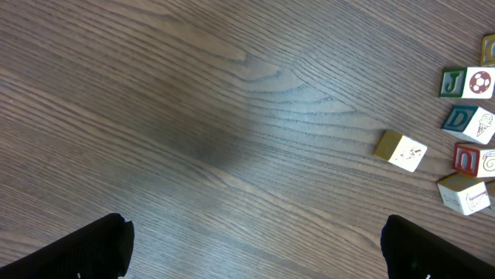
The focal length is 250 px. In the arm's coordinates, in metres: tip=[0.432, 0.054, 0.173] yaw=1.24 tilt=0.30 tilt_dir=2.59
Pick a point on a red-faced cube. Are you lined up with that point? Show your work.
Red-faced cube: at (473, 156)
Spot straight below the gripper: (236, 144)
Offset right in the picture ≈ 0.251 m
Offset up in the picture ≈ -0.009 m
Picture right, in the arm's axes = (cos(yaw), sin(yaw)) = (cos(1.24), sin(1.24)) = (0.325, 0.946)
Picture up, in the arm's axes = (-sin(yaw), cos(yaw)) = (-0.946, 0.325)
Move = offset right · picture right + offset up · picture up = 0.251 · (0.325, 0.946) + (-0.009) · (-0.946, 0.325) = (0.090, 0.235) m
New position = tip + move = (0.432, 0.054) + (0.090, 0.235) = (0.522, 0.289) m
Distance to move = √(0.090² + 0.235²) = 0.252 m
Lined up (within 0.02 m)? 0.252 ≥ 0.02, so no
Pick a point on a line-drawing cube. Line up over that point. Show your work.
Line-drawing cube: at (468, 123)
Spot straight below the gripper: (236, 144)
Offset right in the picture ≈ 0.233 m
Offset up in the picture ≈ 0.026 m
Picture right, in the arm's axes = (cos(yaw), sin(yaw)) = (cos(1.24), sin(1.24)) = (0.325, 0.946)
Picture up, in the arm's axes = (-sin(yaw), cos(yaw)) = (-0.946, 0.325)
Move = offset right · picture right + offset up · picture up = 0.233 · (0.325, 0.946) + 0.026 · (-0.946, 0.325) = (0.051, 0.229) m
New position = tip + move = (0.432, 0.054) + (0.051, 0.229) = (0.483, 0.283) m
Distance to move = √(0.051² + 0.229²) = 0.235 m
Lined up before the move (within 0.02 m)? 0.235 ≥ 0.02, so no
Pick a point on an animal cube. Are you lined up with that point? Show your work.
Animal cube: at (399, 149)
Spot straight below the gripper: (236, 144)
Offset right in the picture ≈ 0.163 m
Offset up in the picture ≈ 0.000 m
Picture right, in the arm's axes = (cos(yaw), sin(yaw)) = (cos(1.24), sin(1.24)) = (0.325, 0.946)
Picture up, in the arm's axes = (-sin(yaw), cos(yaw)) = (-0.946, 0.325)
Move = offset right · picture right + offset up · picture up = 0.163 · (0.325, 0.946) + 0.000 · (-0.946, 0.325) = (0.053, 0.154) m
New position = tip + move = (0.432, 0.054) + (0.053, 0.154) = (0.485, 0.208) m
Distance to move = √(0.053² + 0.154²) = 0.163 m
Lined up (within 0.02 m)? 0.163 ≥ 0.02, so no
